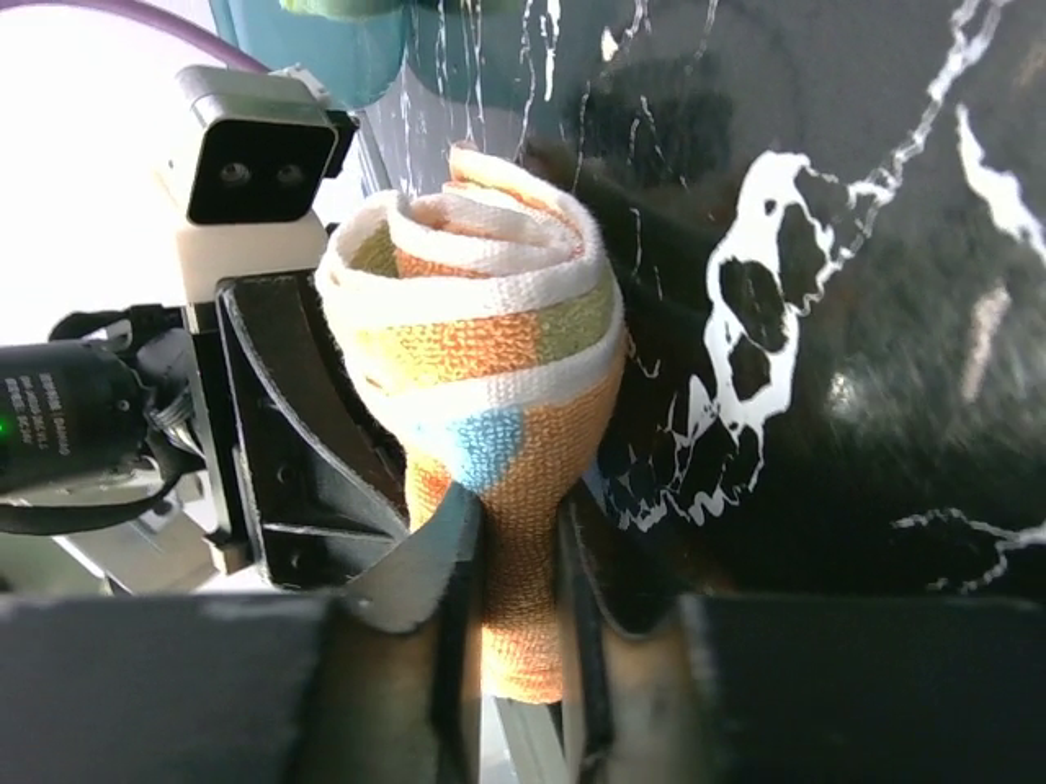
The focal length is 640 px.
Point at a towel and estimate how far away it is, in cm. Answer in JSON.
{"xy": [474, 309], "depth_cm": 10.5}
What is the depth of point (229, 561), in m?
0.207
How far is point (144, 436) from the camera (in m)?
0.251
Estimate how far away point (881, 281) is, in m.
0.071
